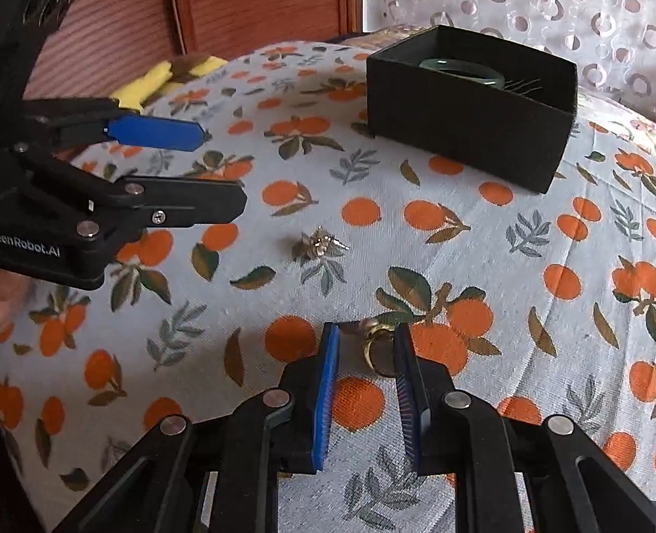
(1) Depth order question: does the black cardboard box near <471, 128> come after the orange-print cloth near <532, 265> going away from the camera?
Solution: yep
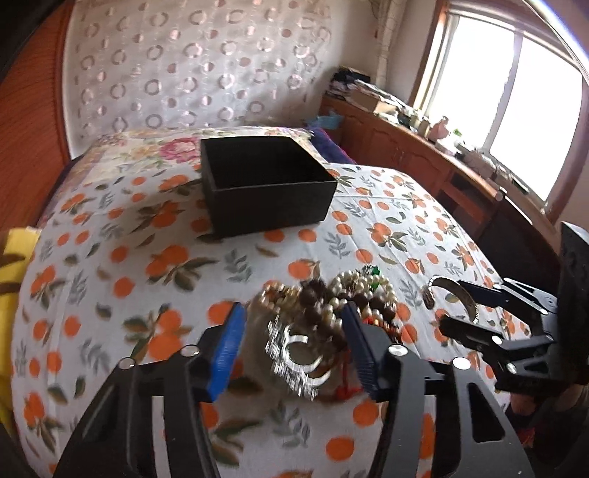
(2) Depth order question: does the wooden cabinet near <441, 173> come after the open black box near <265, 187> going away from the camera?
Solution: yep
